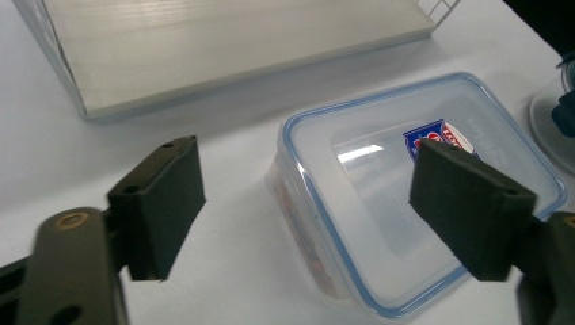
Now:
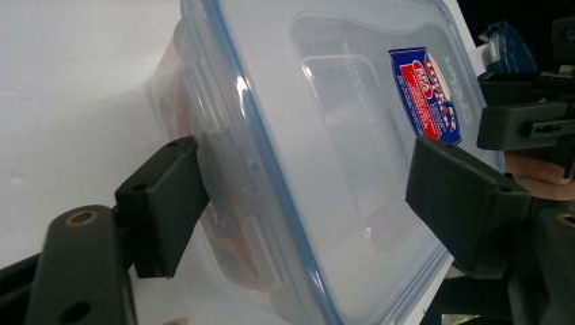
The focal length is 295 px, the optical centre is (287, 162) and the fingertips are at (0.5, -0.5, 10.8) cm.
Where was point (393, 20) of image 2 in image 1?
[411, 111]
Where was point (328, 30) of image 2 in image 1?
[355, 135]
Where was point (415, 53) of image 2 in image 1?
[431, 127]
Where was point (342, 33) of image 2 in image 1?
[365, 134]
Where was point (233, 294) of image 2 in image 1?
[329, 303]
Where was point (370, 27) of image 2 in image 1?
[391, 123]
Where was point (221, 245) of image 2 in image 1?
[313, 267]
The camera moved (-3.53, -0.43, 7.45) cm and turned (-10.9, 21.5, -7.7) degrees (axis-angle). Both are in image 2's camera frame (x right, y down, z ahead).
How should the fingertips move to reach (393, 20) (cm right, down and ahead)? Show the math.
Match in image 1: (411, 111)
Lens distortion: small
With the camera's turn undone = (411, 111) rotated by (10.9, -21.5, 7.7) degrees = (306, 67)
Parallax in x = 306 - 393 = -87 px
Pixels from centre = 306 - 287 = 19 px
Depth = (focal length · move right - pixels from centre · move ahead) / parallax = (295 · (-3.53) - 19 · 7.45) / (-87) = (-1041.35 - 141.55) / (-87) = -1182.9 / (-87) = 13.6 cm
Right of the camera = (x - centre x) · depth / focal length = (393 - 287) · 13.6 / 295 = 4.9 cm
Down from the camera = (y - centre y) · depth / focal length = (20 - 162) · 13.6 / 295 = -6.5 cm
Offset = (right, down, depth) - fingertips = (4.9, -6.5, 13.6) - (0.5, -0.5, 10.8) = (4.4, -6.0, 2.8) cm
Between the fingers? no
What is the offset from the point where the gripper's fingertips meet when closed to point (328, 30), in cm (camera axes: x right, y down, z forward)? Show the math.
Match in image 1: (355, 135)
Lens distortion: small
With the camera's turn undone = (355, 135) rotated by (10.9, -21.5, 7.7) degrees = (250, 79)
Parallax in x = 250 - 328 = -78 px
Pixels from centre = 250 - 287 = -37 px
Depth = (focal length · move right - pixels from centre · move ahead) / parallax = (295 · (-3.53) - (-37) · 7.45) / (-78) = (-1041.35 - (-275.65)) / (-78) = -765.7 / (-78) = 9.8 cm
Right of the camera = (x - centre x) · depth / focal length = (328 - 287) · 9.8 / 295 = 1.4 cm
Down from the camera = (y - centre y) · depth / focal length = (30 - 162) · 9.8 / 295 = -4.4 cm
Offset = (right, down, depth) - fingertips = (1.4, -4.4, 9.8) - (0.5, -0.5, 10.8) = (0.9, -3.9, -1.0) cm
Between the fingers? no
